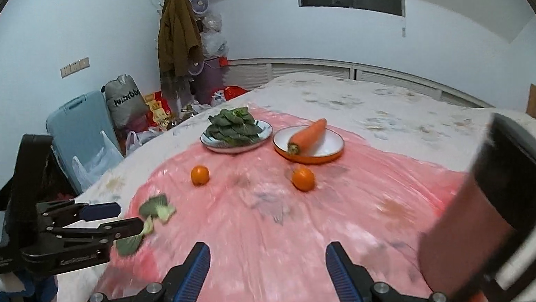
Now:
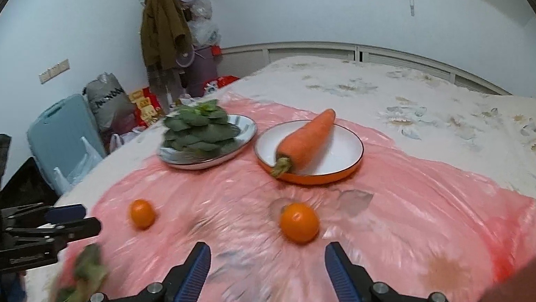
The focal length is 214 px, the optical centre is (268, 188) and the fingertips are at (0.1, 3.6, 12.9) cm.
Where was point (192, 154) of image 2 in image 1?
[229, 143]
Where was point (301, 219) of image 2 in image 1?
[305, 175]
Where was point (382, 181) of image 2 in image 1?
[356, 162]
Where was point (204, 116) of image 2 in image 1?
[240, 117]
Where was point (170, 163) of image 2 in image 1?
[213, 147]
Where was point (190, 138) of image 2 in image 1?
[230, 131]
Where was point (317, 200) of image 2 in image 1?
[313, 170]
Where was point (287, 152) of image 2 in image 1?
[296, 142]
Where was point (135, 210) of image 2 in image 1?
[195, 172]
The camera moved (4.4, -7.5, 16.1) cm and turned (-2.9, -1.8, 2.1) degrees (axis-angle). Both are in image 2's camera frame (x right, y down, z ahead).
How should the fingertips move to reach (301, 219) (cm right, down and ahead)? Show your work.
In image 1: (305, 175)
Lens distortion: small
Without the rotation = (305, 175) rotated by (2.9, 1.8, -2.1) degrees = (311, 162)
Parallax in y = 162 - 219 = -57 px
Pixels from centre = 162 - 188 = -26 px
Depth = (focal length * move down - pixels from centre * move ahead) / parallax = (214 * (-7.5) - (-26) * 16.1) / (-57) = (-1605 - (-418.6)) / (-57) = -1186.4 / (-57) = 20.8 cm
Right of the camera = (x - centre x) * depth / focal length = (301 - 268) * 20.8 / 214 = 3.2 cm
Down from the camera = (y - centre y) * depth / focal length = (219 - 188) * 20.8 / 214 = 3.0 cm
Offset = (right, down, depth) - fingertips = (3.2, 3.0, 20.8) - (0.1, 3.6, 12.9) = (3.1, -0.6, 7.9) cm
Would closing now pinch that exact spot? no
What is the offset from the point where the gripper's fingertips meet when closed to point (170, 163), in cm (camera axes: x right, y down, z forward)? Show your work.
In image 1: (213, 147)
Lens distortion: too large to triangulate
Depth ~ 32.0 cm
Right of the camera ~ -15.8 cm
Down from the camera ~ -4.1 cm
Offset = (right, down, depth) - fingertips = (-15.8, -4.1, 32.0) - (0.1, 3.6, 12.9) = (-15.9, -7.7, 19.1) cm
Would closing now pinch that exact spot? no
